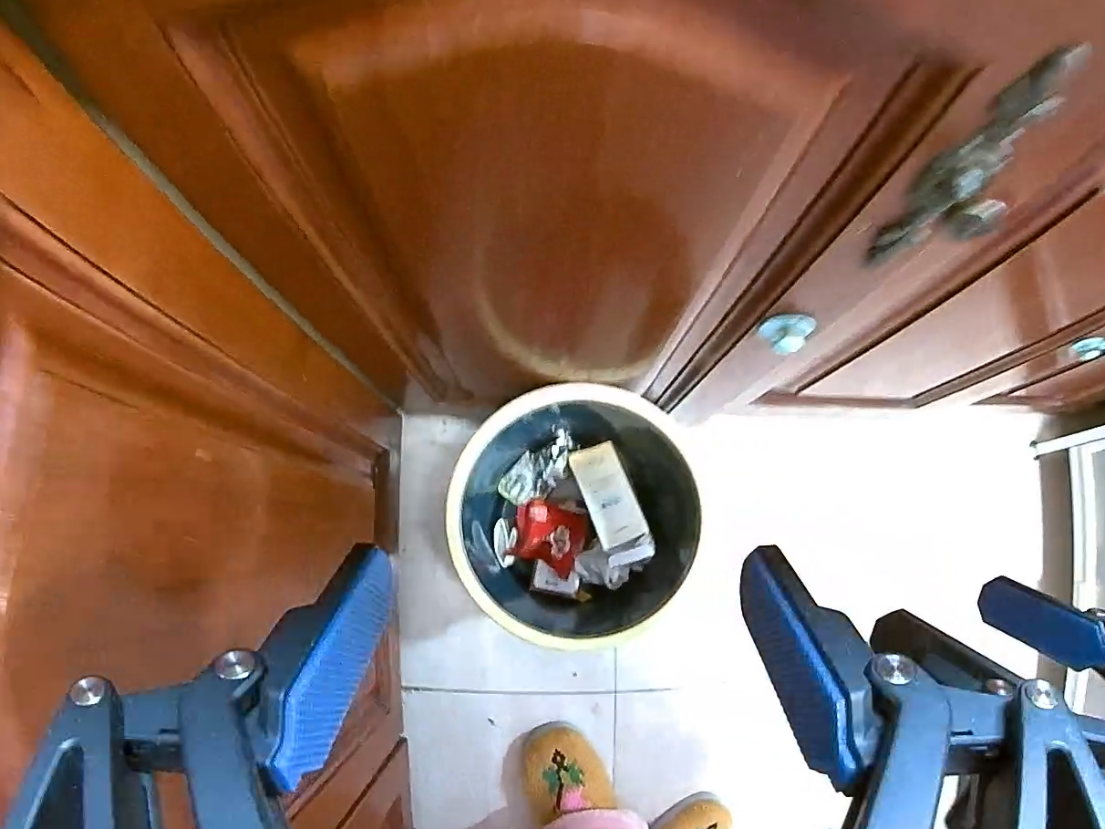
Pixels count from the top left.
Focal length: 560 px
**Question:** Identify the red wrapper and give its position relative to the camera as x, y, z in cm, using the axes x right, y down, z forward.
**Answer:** (-1.1, 14.4, 63.1)

